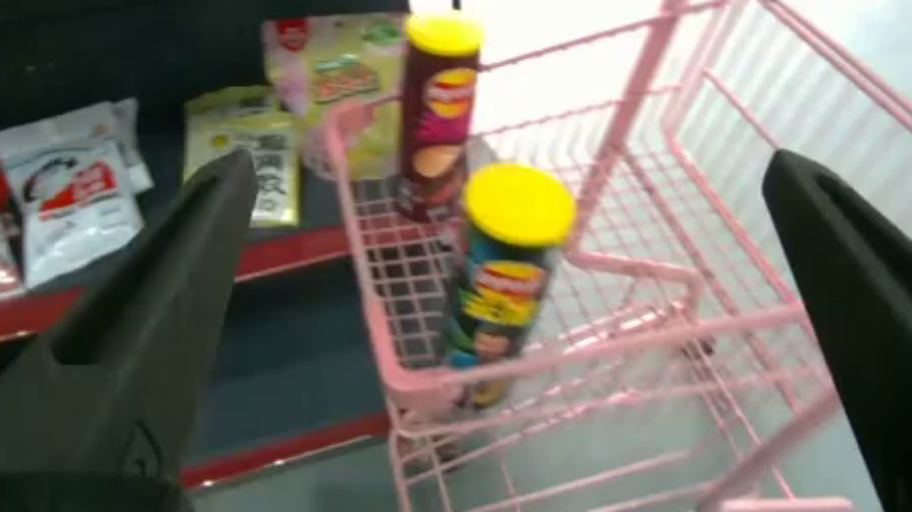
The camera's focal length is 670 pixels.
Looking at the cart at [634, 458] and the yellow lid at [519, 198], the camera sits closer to the yellow lid.
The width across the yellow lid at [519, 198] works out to 6.3 centimetres.
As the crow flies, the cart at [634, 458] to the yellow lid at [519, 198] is 82.8 centimetres.
